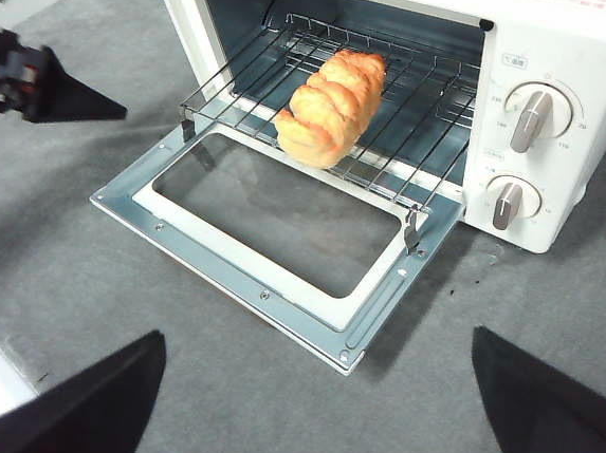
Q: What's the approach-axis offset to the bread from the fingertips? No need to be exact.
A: 255 millimeters
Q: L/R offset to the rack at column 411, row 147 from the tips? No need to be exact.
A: 86 millimeters to the right
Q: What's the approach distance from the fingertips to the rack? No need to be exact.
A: 333 millimeters
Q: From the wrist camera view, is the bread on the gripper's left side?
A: No
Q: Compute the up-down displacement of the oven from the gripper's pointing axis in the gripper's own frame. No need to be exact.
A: 54 millimeters up
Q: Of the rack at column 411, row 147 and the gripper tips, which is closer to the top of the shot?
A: The rack at column 411, row 147
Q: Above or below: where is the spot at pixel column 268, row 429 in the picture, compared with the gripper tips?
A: Below
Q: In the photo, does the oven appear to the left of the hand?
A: No
